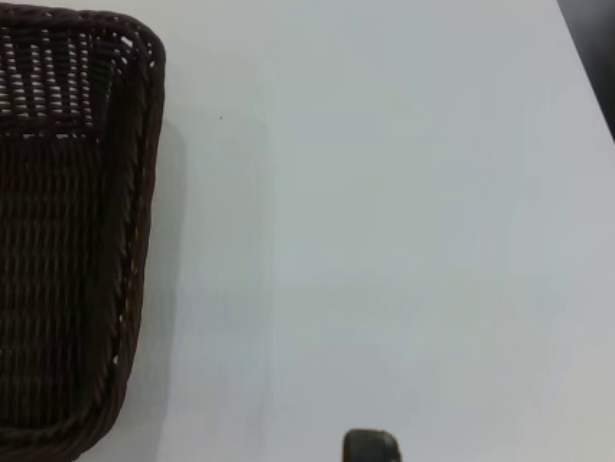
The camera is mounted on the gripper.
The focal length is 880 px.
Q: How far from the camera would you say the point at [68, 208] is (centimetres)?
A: Roughly 56.4 cm from the viewpoint.
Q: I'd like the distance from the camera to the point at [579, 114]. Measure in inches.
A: About 25.2 in.
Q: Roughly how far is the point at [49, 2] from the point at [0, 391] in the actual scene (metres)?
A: Roughly 0.332 m in a straight line.
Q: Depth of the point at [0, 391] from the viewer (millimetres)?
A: Depth: 488 mm.
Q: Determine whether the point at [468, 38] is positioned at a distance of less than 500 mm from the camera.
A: Nope.
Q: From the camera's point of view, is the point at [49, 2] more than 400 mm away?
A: Yep.
